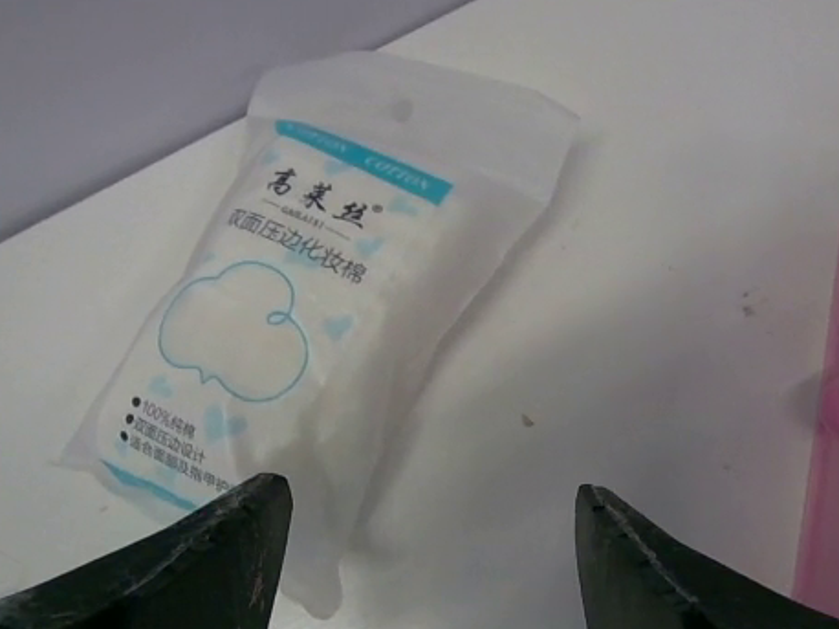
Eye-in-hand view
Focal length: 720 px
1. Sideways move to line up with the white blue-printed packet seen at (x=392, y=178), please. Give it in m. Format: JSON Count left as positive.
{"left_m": 0.014}
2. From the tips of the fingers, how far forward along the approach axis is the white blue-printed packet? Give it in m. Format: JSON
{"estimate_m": 0.111}
